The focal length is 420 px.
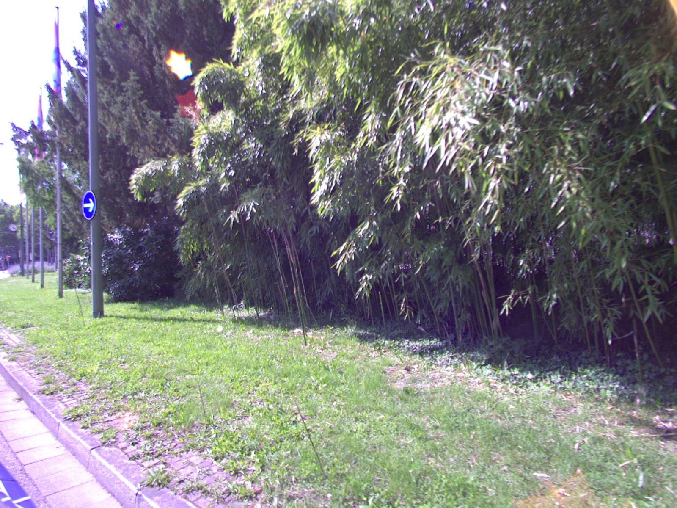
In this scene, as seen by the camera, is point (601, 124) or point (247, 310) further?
point (247, 310)

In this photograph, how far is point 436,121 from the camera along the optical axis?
2.55 meters

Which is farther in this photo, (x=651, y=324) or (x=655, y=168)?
(x=651, y=324)

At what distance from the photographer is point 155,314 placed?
924 centimetres

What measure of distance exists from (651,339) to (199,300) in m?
9.56

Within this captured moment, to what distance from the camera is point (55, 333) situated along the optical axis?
7398 mm

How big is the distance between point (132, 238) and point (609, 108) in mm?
11675

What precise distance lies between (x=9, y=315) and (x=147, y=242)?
3.56 metres

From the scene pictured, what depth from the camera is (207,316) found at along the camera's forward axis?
8988 mm

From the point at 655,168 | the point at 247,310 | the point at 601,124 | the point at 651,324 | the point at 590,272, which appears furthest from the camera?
the point at 247,310

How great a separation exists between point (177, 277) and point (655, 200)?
11.6m

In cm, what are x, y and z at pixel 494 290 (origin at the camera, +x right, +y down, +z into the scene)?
(186, 42, 511)

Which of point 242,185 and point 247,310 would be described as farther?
point 247,310

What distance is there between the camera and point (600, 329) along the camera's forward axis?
4.82 m

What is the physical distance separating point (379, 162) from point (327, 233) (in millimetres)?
2118

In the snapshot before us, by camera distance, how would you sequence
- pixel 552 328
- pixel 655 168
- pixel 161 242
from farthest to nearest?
pixel 161 242 → pixel 552 328 → pixel 655 168

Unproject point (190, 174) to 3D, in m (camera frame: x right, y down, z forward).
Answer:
(-3.03, -1.58, 8.51)

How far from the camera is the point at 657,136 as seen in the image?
2866mm

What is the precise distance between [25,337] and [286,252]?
4815mm

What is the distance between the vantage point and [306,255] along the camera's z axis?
25.5 feet

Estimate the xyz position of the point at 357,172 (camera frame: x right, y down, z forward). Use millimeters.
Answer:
(257, -1068, 5676)

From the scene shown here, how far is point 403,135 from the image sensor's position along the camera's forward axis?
311 centimetres

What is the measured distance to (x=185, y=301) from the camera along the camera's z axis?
11581mm
